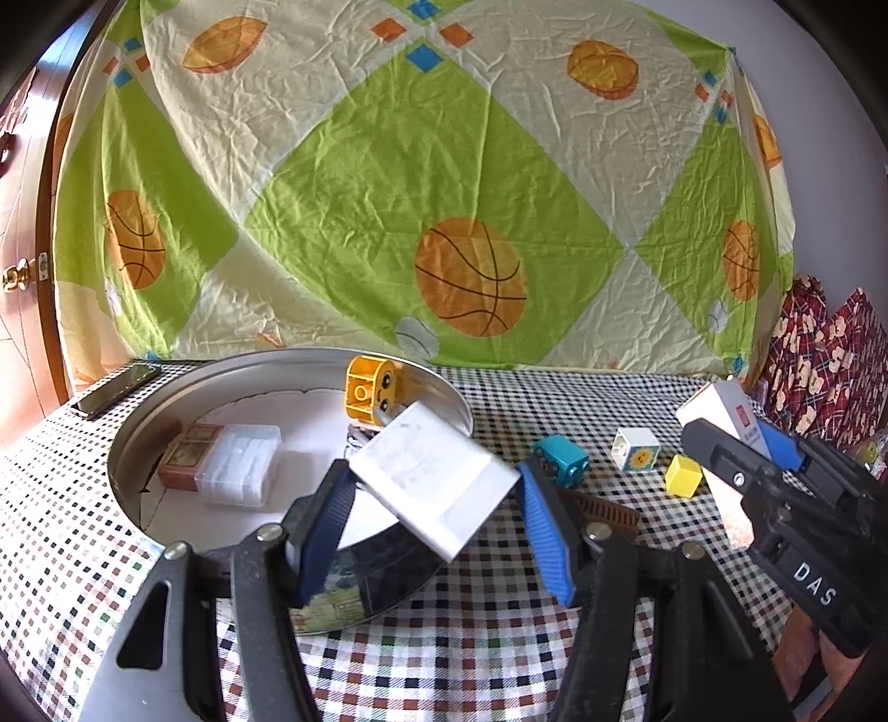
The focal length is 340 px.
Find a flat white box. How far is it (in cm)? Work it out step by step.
Location: (437, 477)
Edges: (395, 516), (466, 434)
Size in the image = sqrt((466 - 395)**2 + (516 - 434)**2) = 108 px
True size ~ 3.6 cm
Depth = focal length * true size / size in the image = 340 * 3.6 / 108 = 11.3 cm
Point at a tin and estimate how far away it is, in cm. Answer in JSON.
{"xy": [166, 422], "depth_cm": 22.9}
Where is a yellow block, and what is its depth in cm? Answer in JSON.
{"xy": [368, 389], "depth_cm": 30.1}
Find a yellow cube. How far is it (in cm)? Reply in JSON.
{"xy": [685, 475], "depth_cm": 23.8}
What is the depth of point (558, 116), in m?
0.333
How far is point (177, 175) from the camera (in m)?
0.315
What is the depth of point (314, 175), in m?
0.345
